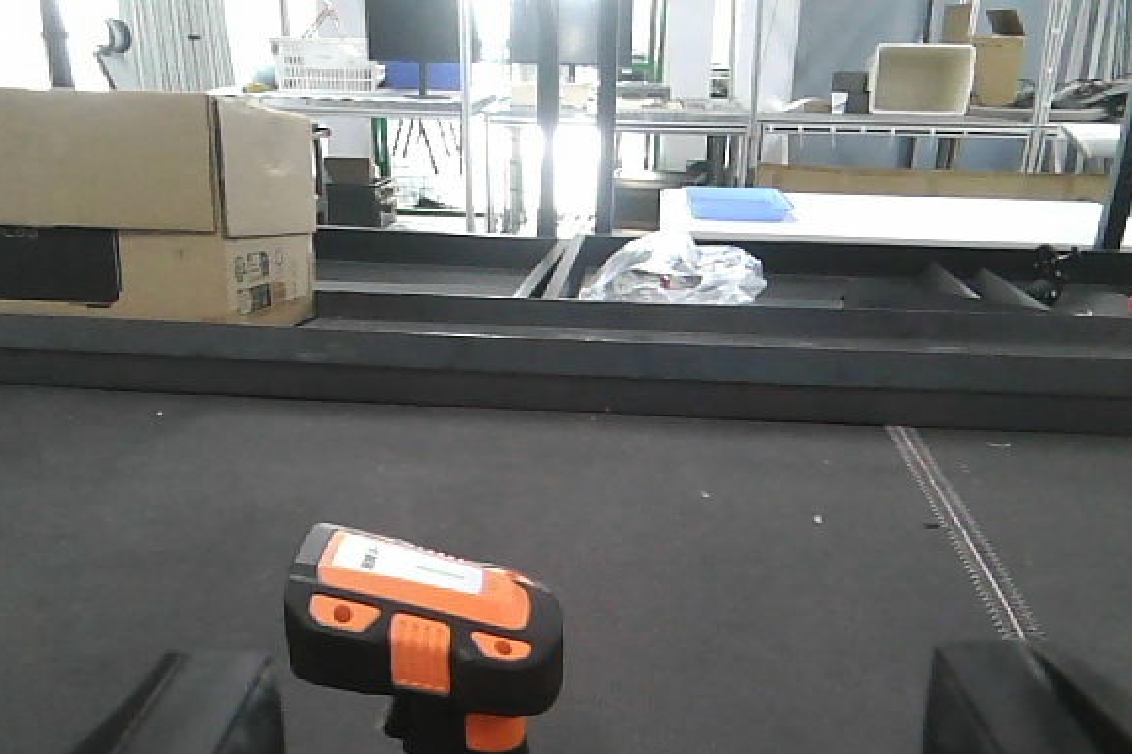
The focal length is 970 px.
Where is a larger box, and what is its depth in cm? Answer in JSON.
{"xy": [198, 182], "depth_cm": 97.9}
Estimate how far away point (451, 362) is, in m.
1.001
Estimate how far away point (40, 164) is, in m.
0.977
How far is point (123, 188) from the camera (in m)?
0.984
